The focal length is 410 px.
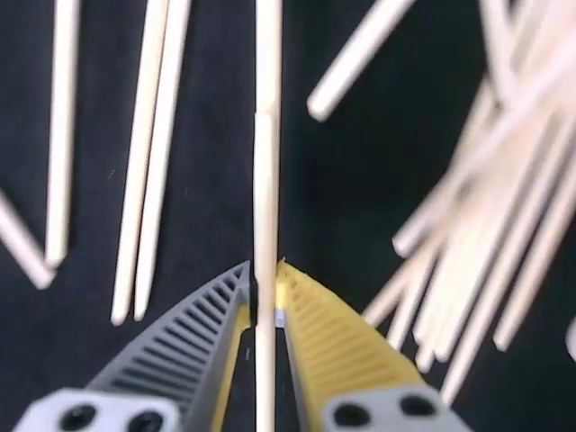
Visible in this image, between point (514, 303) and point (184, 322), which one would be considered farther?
point (514, 303)

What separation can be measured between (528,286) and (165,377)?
0.156 meters

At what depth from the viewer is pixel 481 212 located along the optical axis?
158mm

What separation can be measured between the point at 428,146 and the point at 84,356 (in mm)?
175

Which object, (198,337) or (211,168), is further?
(211,168)

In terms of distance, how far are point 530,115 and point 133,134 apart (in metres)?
0.136

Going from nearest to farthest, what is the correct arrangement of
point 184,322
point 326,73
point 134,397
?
point 134,397, point 184,322, point 326,73

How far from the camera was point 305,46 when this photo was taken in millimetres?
131

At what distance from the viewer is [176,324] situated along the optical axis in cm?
10.1

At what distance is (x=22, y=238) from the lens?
156 mm

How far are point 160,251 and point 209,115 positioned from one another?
6.0cm

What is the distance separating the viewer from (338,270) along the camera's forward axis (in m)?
0.167

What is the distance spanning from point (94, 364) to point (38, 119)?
114 millimetres

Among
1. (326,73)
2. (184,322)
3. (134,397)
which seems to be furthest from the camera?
(326,73)

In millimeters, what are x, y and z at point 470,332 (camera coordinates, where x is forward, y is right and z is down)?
(185, 83, 53)

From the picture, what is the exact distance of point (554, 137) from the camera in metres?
0.145

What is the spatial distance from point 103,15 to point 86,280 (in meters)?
0.102

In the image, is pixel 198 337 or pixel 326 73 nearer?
pixel 198 337

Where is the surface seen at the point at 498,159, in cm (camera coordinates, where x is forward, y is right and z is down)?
(14.8, 7.7, -2.1)

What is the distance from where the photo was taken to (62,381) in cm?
19.4

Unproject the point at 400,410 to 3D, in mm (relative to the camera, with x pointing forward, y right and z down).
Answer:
(76, 21, 36)

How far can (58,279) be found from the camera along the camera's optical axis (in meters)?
0.169

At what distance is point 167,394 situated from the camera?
80 mm
